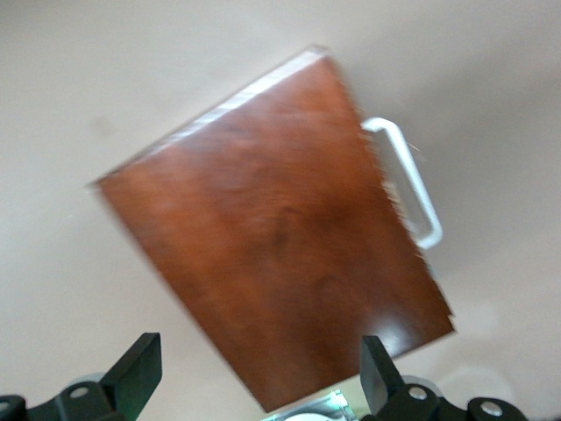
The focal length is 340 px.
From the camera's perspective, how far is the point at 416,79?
0.495 m

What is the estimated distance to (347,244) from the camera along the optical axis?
0.350 metres

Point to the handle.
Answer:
(415,179)

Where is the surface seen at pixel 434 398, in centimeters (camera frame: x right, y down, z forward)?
(4.5, 5.5, 10.1)

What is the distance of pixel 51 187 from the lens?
549 mm

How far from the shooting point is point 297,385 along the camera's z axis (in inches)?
16.13

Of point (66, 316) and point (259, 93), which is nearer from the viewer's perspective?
point (259, 93)

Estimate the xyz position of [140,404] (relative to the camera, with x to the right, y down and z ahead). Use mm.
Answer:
(-55, 73, 129)

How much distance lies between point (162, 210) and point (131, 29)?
0.303m

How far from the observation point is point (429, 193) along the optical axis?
21.63 inches

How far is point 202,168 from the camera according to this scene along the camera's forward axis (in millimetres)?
327

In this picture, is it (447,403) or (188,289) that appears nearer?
(447,403)

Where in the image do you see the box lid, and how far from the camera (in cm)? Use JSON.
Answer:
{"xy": [280, 254], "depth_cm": 35.4}

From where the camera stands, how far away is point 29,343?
2.122ft

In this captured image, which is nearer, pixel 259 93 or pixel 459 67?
pixel 259 93

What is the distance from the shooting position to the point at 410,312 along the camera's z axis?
14.75 inches

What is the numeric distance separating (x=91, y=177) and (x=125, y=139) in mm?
89

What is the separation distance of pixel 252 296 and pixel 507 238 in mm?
463

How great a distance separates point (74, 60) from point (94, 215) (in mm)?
237
